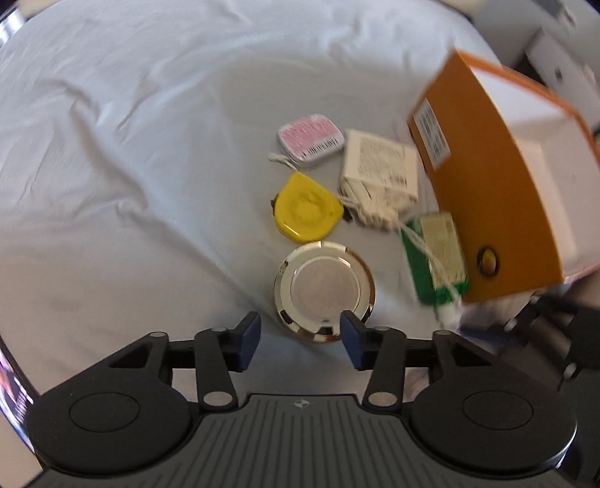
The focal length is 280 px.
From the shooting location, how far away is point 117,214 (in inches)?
8.42

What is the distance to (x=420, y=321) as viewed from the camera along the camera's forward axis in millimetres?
225

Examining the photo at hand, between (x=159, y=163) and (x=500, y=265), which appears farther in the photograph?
(x=159, y=163)

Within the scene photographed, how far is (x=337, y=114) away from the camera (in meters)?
0.279

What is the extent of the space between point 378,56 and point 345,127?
0.601ft

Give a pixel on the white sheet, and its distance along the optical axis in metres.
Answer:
(149, 149), 0.239 metres

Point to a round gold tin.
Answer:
(324,289)

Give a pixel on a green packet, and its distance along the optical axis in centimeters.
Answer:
[435,258], 21.4 centimeters

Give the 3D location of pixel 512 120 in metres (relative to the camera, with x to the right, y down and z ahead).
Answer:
(0.291, -0.179, 0.272)

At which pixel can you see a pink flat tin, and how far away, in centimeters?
(311, 138), 24.6 centimeters

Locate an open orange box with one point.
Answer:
[487, 195]

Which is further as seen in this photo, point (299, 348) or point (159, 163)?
point (159, 163)

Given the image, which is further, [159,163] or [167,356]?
[159,163]

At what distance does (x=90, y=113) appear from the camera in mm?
246

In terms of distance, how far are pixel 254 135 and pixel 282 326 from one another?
18.1 centimetres

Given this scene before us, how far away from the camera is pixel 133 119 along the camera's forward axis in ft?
0.815

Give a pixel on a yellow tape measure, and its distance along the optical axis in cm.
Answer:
(308, 211), 22.5 cm

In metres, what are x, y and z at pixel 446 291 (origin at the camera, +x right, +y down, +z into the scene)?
(0.123, 0.035, 0.213)

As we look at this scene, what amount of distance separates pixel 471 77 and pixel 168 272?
0.993 ft

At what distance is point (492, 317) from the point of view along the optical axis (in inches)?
9.14

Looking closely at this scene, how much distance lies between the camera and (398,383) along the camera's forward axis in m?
0.067

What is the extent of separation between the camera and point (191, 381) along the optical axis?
0.180 meters

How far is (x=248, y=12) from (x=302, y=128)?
12.62 inches
